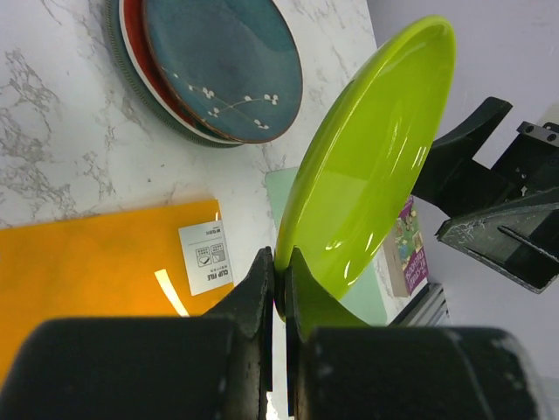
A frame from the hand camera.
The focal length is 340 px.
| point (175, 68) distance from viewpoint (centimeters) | 33.8 |
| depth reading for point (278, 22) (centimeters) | 44.1 |
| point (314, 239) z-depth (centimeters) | 17.8 |
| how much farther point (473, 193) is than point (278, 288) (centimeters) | 18.1 |
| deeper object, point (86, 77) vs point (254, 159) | point (254, 159) |
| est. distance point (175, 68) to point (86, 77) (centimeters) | 8.2 |
